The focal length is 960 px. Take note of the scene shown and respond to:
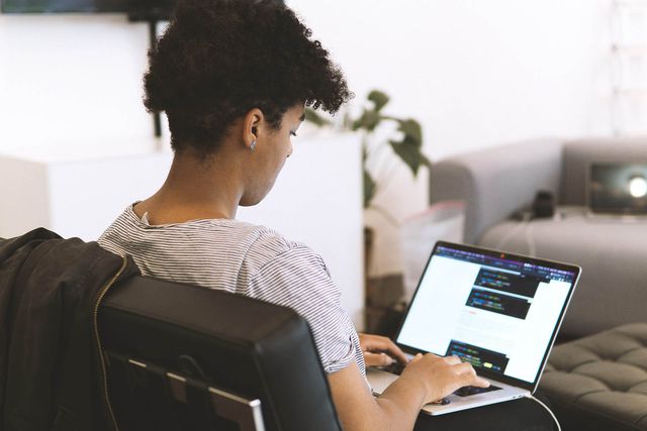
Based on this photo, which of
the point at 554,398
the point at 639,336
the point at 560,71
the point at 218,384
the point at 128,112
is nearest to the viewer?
the point at 218,384

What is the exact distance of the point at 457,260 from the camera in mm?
1828

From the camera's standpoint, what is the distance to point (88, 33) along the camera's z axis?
3.19 m

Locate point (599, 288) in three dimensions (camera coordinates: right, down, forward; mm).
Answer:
(933, 246, 3230)

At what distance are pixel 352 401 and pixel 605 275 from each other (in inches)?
87.3

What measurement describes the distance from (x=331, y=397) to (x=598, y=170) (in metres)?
2.86

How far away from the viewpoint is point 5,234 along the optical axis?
2.82 m

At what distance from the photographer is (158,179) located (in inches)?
111

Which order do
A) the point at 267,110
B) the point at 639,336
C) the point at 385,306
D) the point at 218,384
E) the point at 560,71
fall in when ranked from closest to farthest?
the point at 218,384 → the point at 267,110 → the point at 639,336 → the point at 385,306 → the point at 560,71

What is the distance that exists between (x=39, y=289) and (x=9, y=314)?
0.28 ft

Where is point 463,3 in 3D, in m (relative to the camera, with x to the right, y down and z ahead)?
(0.65, -0.98, 4.44)

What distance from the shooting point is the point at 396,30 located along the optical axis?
4.21 metres

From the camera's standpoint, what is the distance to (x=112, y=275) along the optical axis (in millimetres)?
1175

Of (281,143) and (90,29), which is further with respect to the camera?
(90,29)

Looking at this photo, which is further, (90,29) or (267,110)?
(90,29)

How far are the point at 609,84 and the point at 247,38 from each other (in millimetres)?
4288

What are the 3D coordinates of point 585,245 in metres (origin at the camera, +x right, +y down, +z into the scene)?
(0.90, 0.10, 3.27)

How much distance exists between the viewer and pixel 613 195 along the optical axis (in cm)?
364

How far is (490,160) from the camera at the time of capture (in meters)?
3.60

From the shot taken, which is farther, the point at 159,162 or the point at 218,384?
the point at 159,162

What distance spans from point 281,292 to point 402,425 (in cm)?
27

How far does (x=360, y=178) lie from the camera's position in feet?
11.3

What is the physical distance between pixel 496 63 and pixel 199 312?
3771 mm
